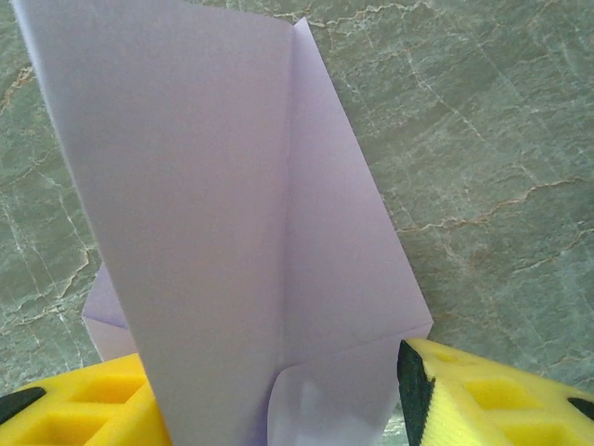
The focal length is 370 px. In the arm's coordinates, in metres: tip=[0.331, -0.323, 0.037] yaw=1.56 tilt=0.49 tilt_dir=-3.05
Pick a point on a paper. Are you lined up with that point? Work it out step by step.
Paper: at (275, 265)
Spot straight below the gripper: (301, 336)
Error right in the picture ≈ -0.007 m
Error up in the picture ≈ 0.023 m
Picture right, in the arm's axes = (cos(yaw), sin(yaw)) = (cos(1.56), sin(1.56)) = (0.011, 1.000)
Picture up, in the arm's axes = (-sin(yaw), cos(yaw)) = (-1.000, 0.011)
Move = error right · picture right + error up · picture up = -0.007 · (0.011, 1.000) + 0.023 · (-1.000, 0.011) = (-0.023, -0.007) m
Goal = tip + move = (0.331, -0.323) + (-0.023, -0.007) = (0.308, -0.330) m
Distance to move = √((-0.023)² + (-0.007)²) = 0.024 m
Lined up (within 0.02 m)? 0.024 ≥ 0.02, so no
